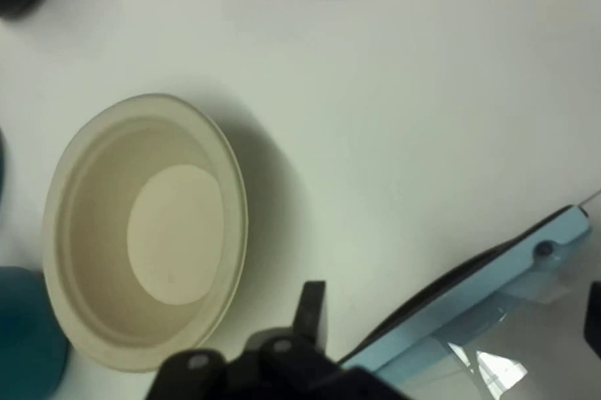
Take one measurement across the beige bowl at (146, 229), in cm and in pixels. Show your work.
Physical size: about 15.5 cm
Edge pixels: (142, 370), (148, 95)
Size in the image = sqrt((148 - 142)^2 + (370 - 95)^2) = 275 px
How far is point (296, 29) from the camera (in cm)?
27.9
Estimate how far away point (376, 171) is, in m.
0.255
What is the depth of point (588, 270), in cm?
21.1
